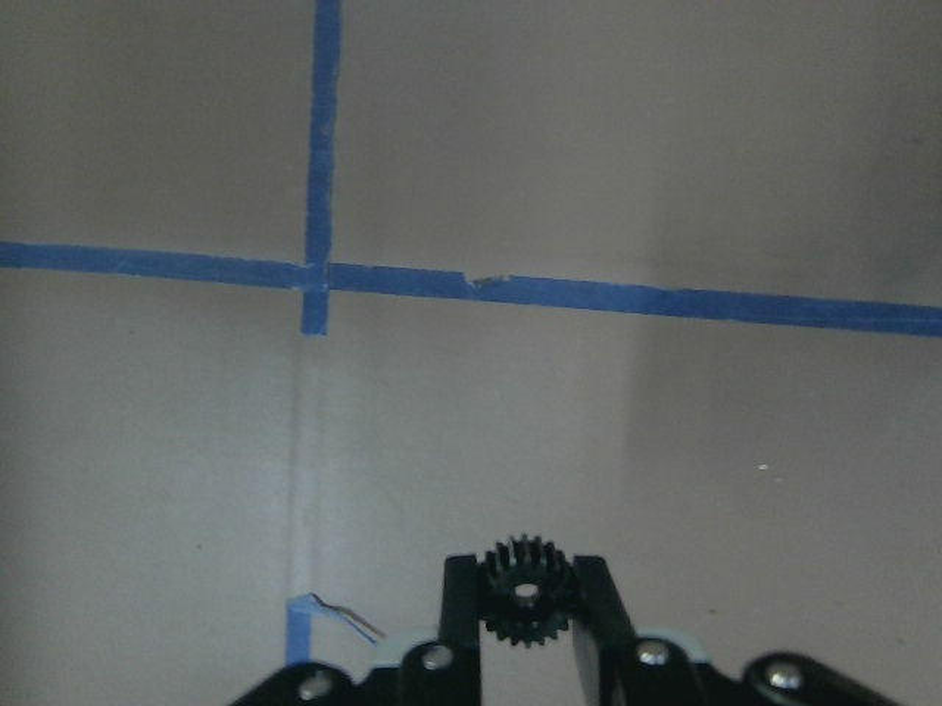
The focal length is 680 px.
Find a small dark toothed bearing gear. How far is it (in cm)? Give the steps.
Position in the image: (527, 580)
Edge pixels: (526, 535), (530, 644)
Apparent span = √((530 − 526)² + (644 − 535)²) = 109 px
Real span ≈ 2.2 cm
Depth = focal length × real span ÷ apparent span = 680 × 2.2 ÷ 109 = 13.7 cm
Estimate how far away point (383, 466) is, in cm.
25.8
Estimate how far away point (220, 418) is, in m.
0.264
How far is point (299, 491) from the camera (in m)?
0.263
